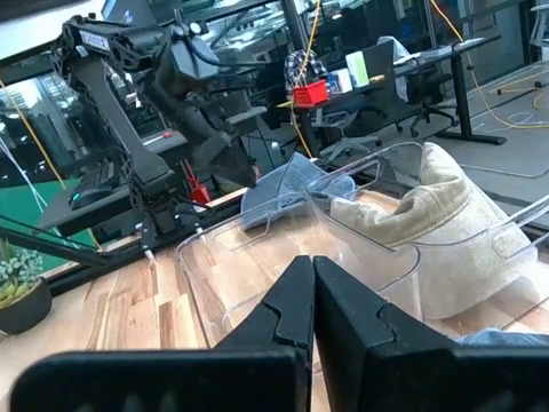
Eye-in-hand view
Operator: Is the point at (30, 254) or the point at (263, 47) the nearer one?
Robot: the point at (30, 254)
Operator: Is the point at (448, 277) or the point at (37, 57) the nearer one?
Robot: the point at (448, 277)
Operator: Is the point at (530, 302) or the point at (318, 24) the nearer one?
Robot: the point at (530, 302)
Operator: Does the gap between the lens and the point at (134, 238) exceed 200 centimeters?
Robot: nope
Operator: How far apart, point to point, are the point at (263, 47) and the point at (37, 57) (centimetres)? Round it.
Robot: 198 centimeters
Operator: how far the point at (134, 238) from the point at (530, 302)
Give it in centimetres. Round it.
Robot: 72 centimeters
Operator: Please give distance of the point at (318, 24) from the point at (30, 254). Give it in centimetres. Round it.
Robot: 351 centimeters
